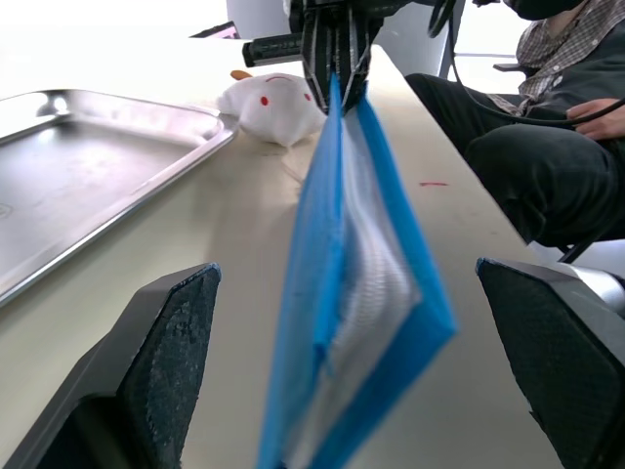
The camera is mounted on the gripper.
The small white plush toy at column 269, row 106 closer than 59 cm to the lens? Yep.
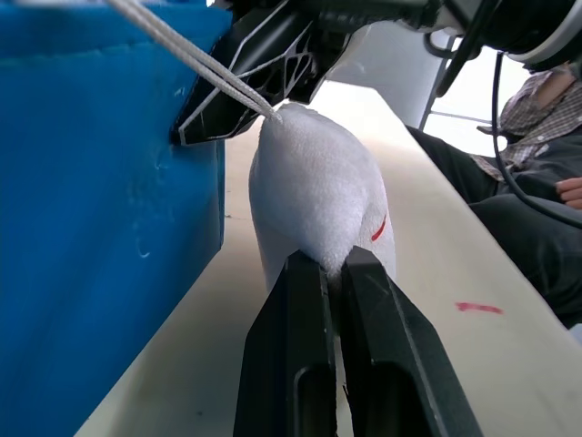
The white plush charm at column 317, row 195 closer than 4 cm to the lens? Nope.
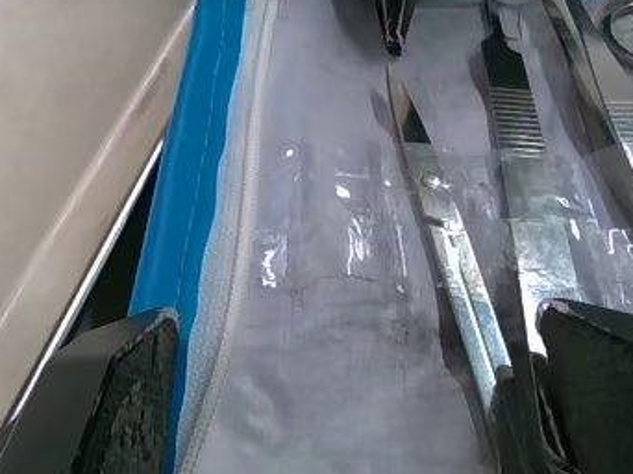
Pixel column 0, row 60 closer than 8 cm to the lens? Nope.
